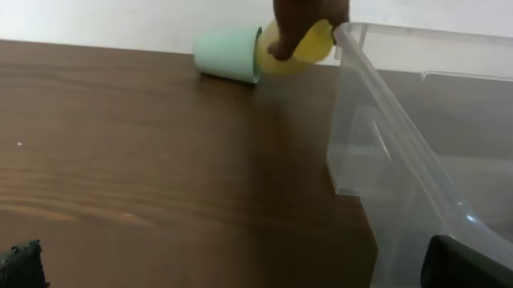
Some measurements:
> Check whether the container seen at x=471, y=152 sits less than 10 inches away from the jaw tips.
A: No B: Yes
A
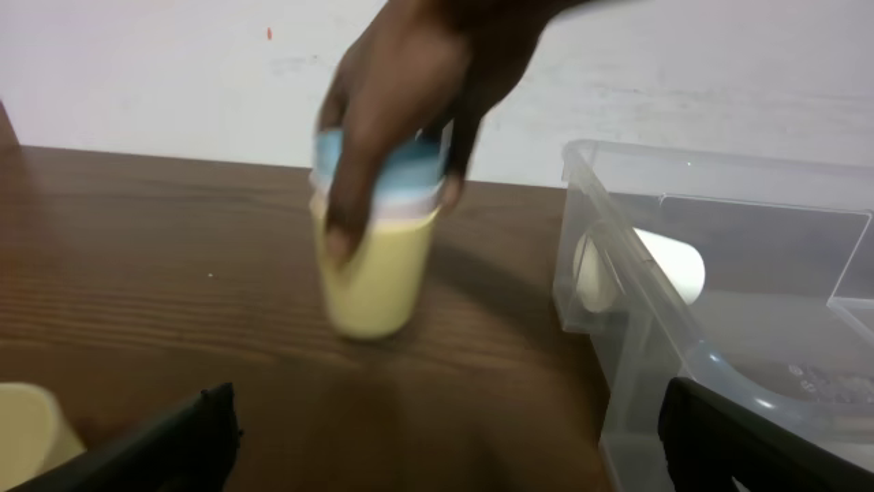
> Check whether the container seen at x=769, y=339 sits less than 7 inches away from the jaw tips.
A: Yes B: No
B
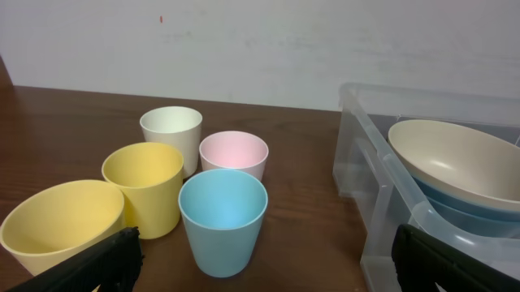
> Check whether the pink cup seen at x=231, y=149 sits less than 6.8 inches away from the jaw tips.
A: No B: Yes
A
